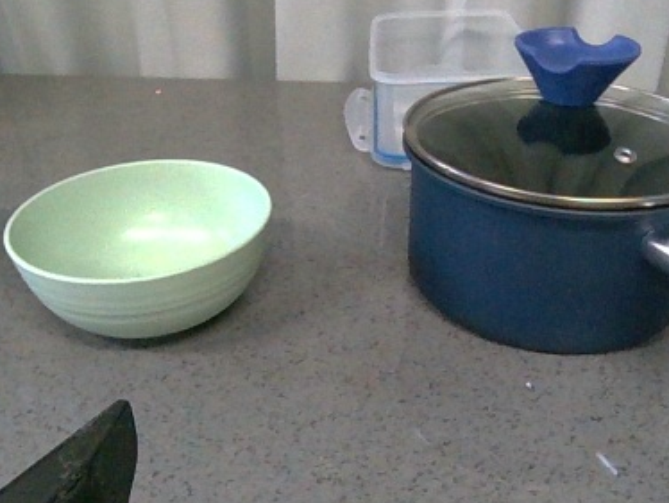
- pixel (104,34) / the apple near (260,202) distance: Not in this picture
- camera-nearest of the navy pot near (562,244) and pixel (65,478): Pixel (65,478)
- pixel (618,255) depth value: 312 mm
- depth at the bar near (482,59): No bar in this image
